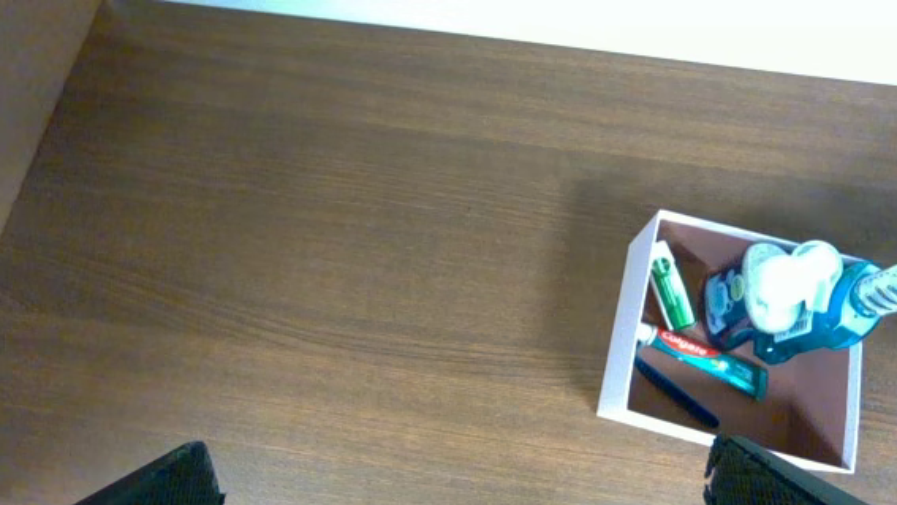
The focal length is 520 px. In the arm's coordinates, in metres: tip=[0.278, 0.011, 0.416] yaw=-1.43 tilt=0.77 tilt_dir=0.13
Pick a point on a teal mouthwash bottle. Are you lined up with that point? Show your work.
Teal mouthwash bottle: pixel (874, 292)
Spot straight below the gripper: (468, 454)
Gap right in the picture ≈ 0.300 m
Gap up in the picture ≈ 0.117 m
Picture right, in the arm's axes = (cos(yaw), sin(yaw)) = (cos(-1.43), sin(-1.43)) = (0.140, -0.990)
Picture up, in the arm's axes = (-sin(yaw), cos(yaw)) = (0.990, 0.140)
Move = gap right × picture right + gap up × picture up = 0.300 × (0.140, -0.990) + 0.117 × (0.990, 0.140) = (0.158, -0.281) m
Target = tip + move = (0.278, 0.011) + (0.158, -0.281) = (0.436, -0.270) m
Distance to move = √(0.158² + (-0.281)²) = 0.322 m
Lined up (within 0.02 m)? 0.322 ≥ 0.02, so no
